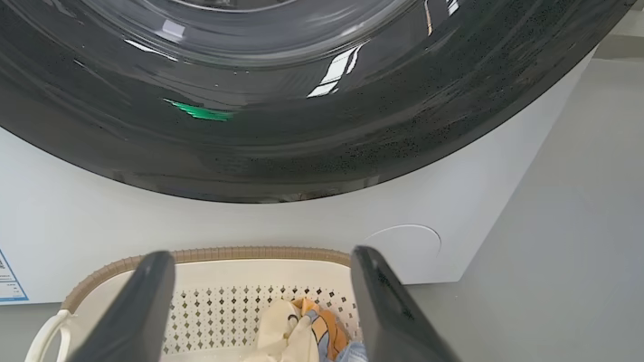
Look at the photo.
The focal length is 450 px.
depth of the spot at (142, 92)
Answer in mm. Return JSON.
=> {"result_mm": 277}
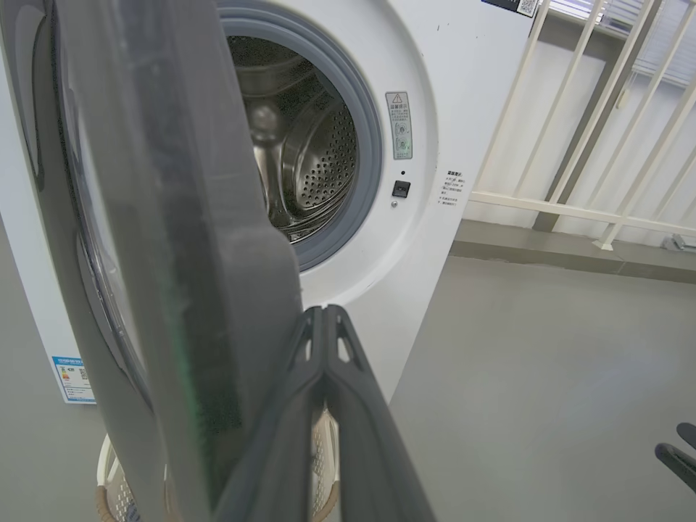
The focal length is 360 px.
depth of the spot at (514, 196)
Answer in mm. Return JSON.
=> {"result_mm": 1462}
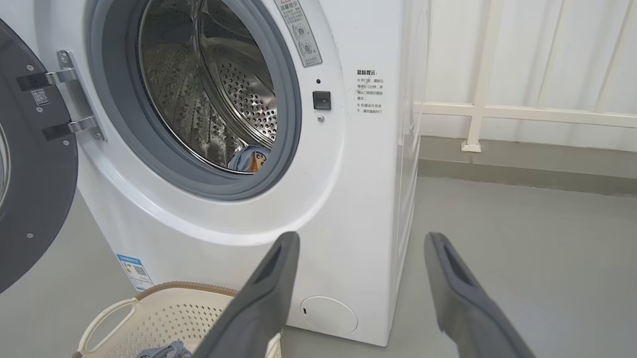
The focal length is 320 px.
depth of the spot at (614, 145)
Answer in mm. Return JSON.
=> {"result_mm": 1051}
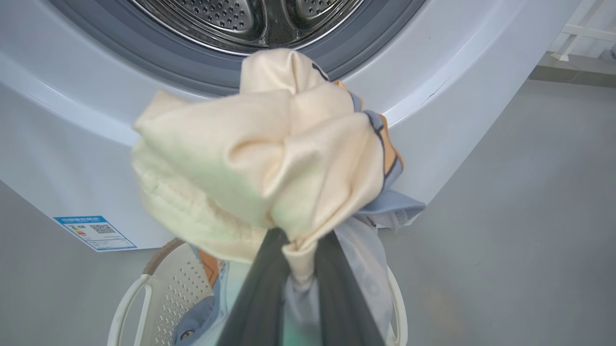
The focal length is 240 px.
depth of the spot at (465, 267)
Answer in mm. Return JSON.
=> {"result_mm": 433}
